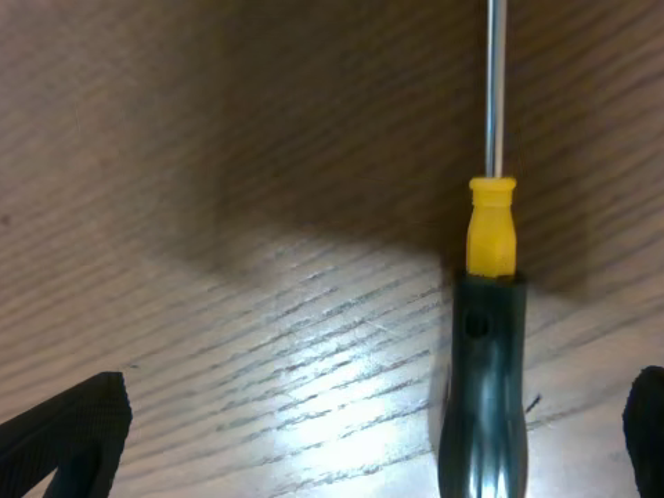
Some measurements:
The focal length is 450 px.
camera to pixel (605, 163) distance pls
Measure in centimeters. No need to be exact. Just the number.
11
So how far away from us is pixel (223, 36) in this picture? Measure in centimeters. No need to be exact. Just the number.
12
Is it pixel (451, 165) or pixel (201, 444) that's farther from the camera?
pixel (201, 444)
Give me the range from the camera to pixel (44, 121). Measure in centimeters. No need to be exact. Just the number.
13
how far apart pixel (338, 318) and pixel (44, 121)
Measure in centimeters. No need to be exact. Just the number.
10
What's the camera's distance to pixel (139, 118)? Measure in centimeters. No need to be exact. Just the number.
13
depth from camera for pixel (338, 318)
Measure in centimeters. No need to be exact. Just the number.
13
